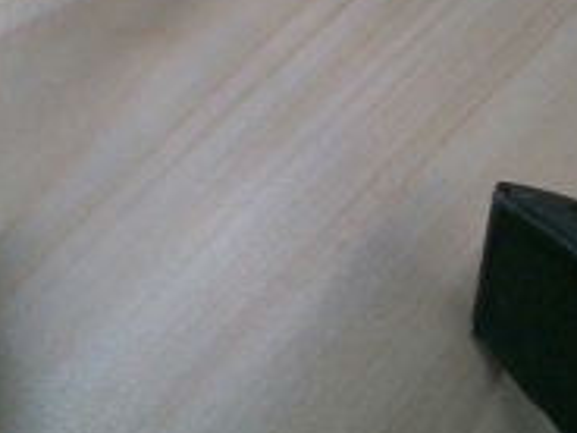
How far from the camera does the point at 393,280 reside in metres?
0.12

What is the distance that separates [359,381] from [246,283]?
22 millimetres

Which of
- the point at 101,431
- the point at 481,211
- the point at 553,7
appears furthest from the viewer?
the point at 553,7

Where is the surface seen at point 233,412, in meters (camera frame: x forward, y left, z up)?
(0.103, 0.008, -0.029)

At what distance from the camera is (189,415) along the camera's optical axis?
3.97 inches

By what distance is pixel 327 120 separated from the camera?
0.13 meters

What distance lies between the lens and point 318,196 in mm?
120

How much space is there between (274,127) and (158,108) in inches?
0.84

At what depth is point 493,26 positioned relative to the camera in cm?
14.4

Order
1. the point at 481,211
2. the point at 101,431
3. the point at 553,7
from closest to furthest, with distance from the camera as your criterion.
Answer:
the point at 101,431
the point at 481,211
the point at 553,7

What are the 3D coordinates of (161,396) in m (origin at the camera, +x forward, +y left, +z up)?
(0.101, 0.019, -0.027)

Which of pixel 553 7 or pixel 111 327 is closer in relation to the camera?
pixel 111 327

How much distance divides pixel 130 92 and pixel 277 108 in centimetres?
2.7

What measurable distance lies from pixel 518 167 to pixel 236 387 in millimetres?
64

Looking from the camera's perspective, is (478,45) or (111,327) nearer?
(111,327)

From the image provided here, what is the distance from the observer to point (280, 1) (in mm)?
137

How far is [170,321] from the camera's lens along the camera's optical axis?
0.348ft

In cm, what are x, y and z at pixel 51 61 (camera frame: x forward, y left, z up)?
(12.2, 4.4, 2.9)

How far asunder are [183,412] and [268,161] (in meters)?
0.04

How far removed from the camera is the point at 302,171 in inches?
4.79

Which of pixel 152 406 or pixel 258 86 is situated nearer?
pixel 152 406

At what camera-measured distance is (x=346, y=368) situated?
10.9 centimetres
